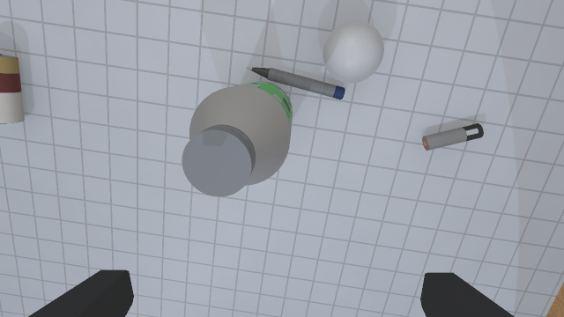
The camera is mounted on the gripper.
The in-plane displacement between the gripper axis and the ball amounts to 0.05 metres right and 0.08 metres up.
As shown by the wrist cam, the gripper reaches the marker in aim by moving up.
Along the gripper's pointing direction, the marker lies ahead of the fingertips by 0.20 metres.
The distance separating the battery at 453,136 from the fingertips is 0.25 metres.
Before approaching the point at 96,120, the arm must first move 0.19 metres left and 0.01 metres up.
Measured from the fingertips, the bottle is 0.06 metres away.
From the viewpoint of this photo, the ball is 0.22 metres away.
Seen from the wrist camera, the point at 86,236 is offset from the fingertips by 0.23 metres left.
